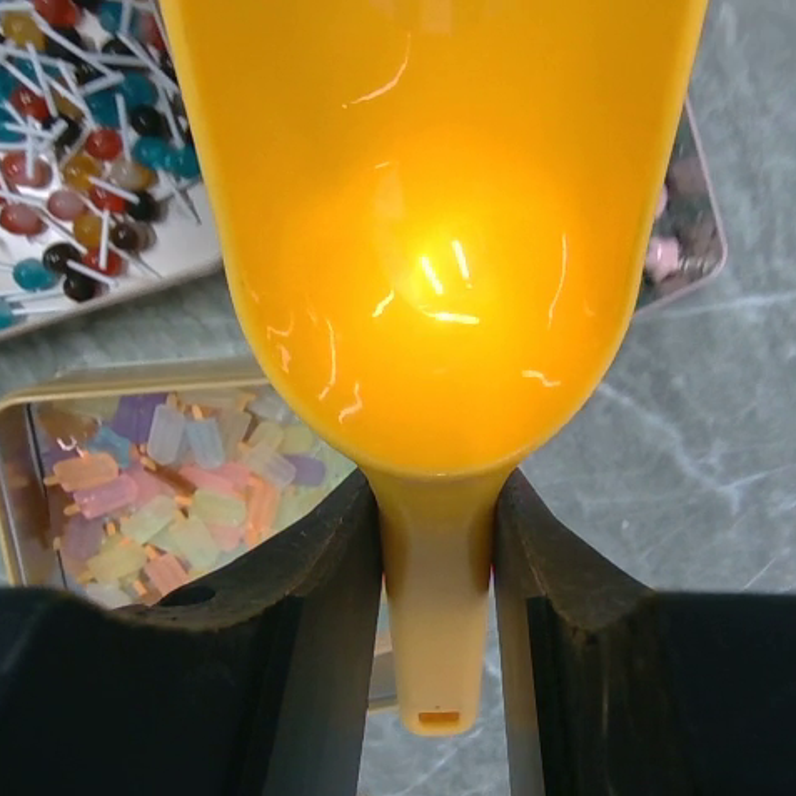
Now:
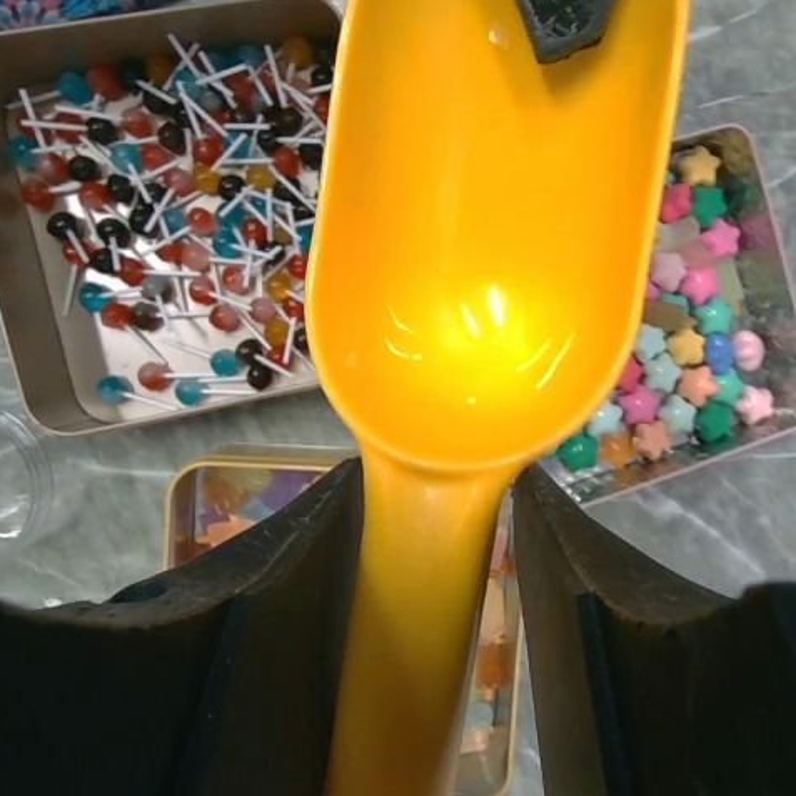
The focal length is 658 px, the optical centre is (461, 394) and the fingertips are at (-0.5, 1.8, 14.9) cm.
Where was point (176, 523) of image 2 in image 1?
[6, 465]
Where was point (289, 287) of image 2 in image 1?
[94, 174]
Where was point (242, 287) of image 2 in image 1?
[30, 178]
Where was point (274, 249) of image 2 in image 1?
[59, 125]
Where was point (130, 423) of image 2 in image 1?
out of view
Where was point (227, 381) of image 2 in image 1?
[41, 296]
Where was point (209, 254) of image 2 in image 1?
out of view
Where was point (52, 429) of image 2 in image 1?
out of view
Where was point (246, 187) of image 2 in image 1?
[2, 44]
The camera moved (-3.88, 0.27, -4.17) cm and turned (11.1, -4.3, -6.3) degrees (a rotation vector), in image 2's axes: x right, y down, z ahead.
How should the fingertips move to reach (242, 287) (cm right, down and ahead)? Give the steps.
In image 1: (30, 178)
Lens distortion: small
Corrected for the turn = (30, 178) rotated by (-11.1, 4.3, 6.3) degrees = (132, 279)
Parallax in x = 132 − 242 = -110 px
Pixels from centre = 132 − 461 = -329 px
Depth = (focal length × move right − pixels from centre × move ahead) ÷ parallax = (658 × (-3.88) − (-329) × (-4.17)) ÷ (-110) = (-2553.04 − 1371.93) ÷ (-110) = -3924.97 ÷ (-110) = 35.7 cm
Right of the camera = (x − centre x) × depth ÷ focal length = (242 − 461) × 35.7 ÷ 658 = -11.9 cm
Down from the camera = (y − centre y) × depth ÷ focal length = (287 − 394) × 35.7 ÷ 658 = -5.8 cm
From the fingertips = (right, down, depth) − fingertips = (-11.9, -5.8, 35.7) − (-0.5, 1.8, 14.9) = (-11.4, -7.6, 20.8) cm
If I closed now, would that point be between the fingertips? no
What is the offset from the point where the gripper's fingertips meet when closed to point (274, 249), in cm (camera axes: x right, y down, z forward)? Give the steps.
In image 1: (59, 125)
Lens distortion: small
Corrected for the turn = (59, 125) rotated by (-11.1, 4.3, 6.3) degrees = (167, 237)
Parallax in x = 167 − 274 = -107 px
Pixels from centre = 167 − 461 = -294 px
Depth = (focal length × move right − pixels from centre × move ahead) ÷ parallax = (658 × (-3.88) − (-294) × (-4.17)) ÷ (-107) = (-2553.04 − 1225.98) ÷ (-107) = -3779.02 ÷ (-107) = 35.3 cm
Right of the camera = (x − centre x) × depth ÷ focal length = (274 − 461) × 35.3 ÷ 658 = -10.0 cm
Down from the camera = (y − centre y) × depth ÷ focal length = (249 − 394) × 35.3 ÷ 658 = -7.8 cm
From the fingertips = (right, down, depth) − fingertips = (-10.0, -7.8, 35.3) − (-0.5, 1.8, 14.9) = (-9.5, -9.6, 20.4) cm
If I closed now, would that point be between the fingertips? no
